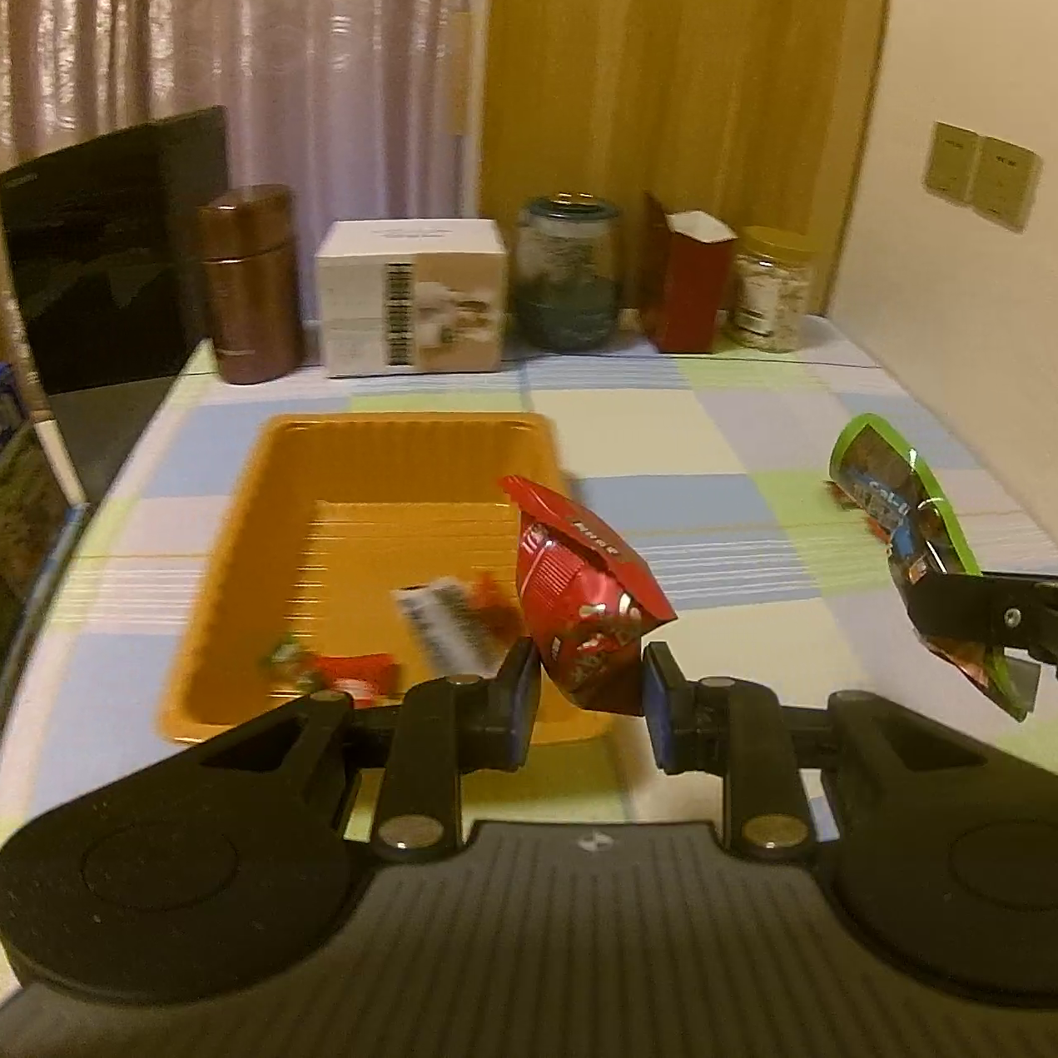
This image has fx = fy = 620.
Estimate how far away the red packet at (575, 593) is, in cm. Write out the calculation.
True size: about 3.0 cm
Edges: (523, 620), (643, 560)
Size in pixels = sqrt((643 - 523)^2 + (620 - 560)^2) = 134 px
Distance = focal length * true size / size in pixels = 620 * 3.0 / 134 = 13.9 cm
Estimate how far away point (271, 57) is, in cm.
103.1
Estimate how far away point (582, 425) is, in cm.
56.3
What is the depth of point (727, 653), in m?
0.373
